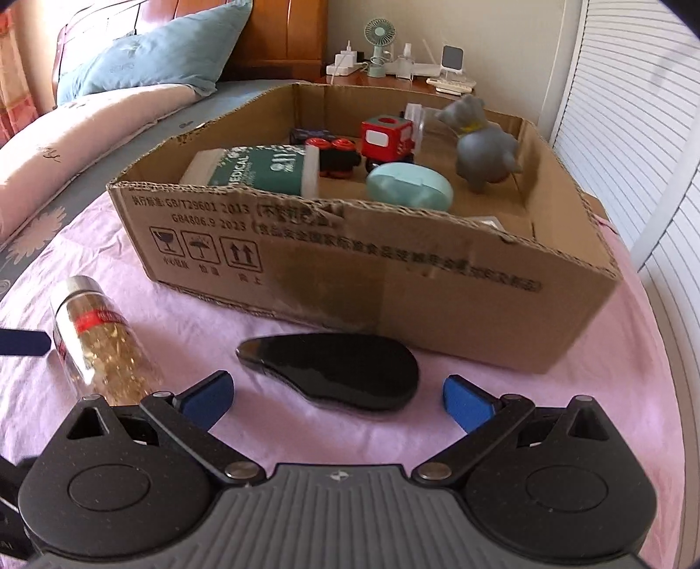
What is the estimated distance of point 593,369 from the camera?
0.495 feet

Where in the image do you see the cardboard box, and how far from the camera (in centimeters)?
[393, 280], 12.7 centimeters

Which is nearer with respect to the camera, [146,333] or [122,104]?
[146,333]

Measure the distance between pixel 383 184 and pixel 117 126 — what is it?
70.4cm

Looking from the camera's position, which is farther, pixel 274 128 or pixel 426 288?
pixel 274 128

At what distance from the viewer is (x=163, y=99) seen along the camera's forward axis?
0.625 meters

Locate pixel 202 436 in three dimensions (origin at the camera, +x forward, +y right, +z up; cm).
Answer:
(6.7, -3.2, -3.2)

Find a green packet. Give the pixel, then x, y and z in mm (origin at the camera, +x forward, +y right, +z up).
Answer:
(258, 168), at (171, -46, 75)

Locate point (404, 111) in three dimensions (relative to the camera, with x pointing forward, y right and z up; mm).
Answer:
(255, 58, 171)

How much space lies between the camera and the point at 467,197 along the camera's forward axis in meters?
0.236

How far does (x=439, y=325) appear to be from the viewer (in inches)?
5.44

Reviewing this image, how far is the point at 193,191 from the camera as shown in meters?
0.121

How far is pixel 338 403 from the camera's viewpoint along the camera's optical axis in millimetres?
136

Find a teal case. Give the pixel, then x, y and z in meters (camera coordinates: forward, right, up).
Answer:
(409,186), at (0.194, 0.044, 0.072)

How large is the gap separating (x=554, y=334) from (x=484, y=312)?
37 millimetres

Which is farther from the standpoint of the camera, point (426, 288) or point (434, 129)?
point (434, 129)

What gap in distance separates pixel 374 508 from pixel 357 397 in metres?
0.087

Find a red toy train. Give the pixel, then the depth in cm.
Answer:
(385,140), 21.5 cm

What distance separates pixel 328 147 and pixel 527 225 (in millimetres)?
158

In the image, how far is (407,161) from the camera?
0.805 ft

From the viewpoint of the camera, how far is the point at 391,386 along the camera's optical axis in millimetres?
137
